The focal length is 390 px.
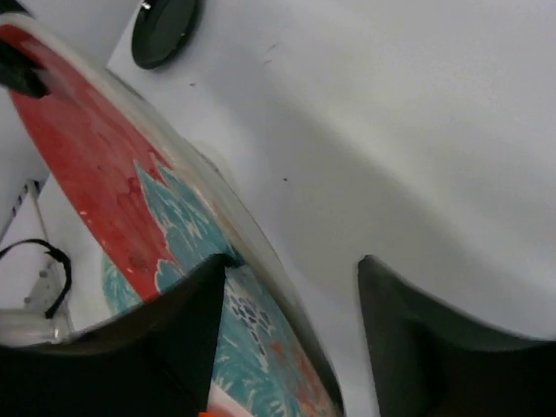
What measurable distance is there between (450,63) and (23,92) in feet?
0.890

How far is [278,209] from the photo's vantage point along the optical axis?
0.367 m

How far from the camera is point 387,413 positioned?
0.103 metres

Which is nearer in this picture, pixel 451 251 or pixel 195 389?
pixel 195 389

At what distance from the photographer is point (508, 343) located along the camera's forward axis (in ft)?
0.212

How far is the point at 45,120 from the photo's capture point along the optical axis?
17.6 cm

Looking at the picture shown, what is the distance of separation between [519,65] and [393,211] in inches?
5.19

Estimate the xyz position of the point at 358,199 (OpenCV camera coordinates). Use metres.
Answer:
(0.066, -0.008, 0.315)

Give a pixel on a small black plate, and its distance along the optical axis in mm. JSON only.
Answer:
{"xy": [169, 3], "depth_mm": 554}

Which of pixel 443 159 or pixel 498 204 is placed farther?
pixel 443 159

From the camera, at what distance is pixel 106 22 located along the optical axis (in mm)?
694

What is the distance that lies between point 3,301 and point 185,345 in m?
0.822

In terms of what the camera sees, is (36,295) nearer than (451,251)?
No

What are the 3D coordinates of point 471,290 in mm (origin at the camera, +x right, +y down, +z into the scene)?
(127, 54, 247)

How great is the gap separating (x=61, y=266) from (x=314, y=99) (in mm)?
494

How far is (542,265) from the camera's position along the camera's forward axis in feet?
0.735

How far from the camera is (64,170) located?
0.663ft

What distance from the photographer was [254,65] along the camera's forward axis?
1.407 feet
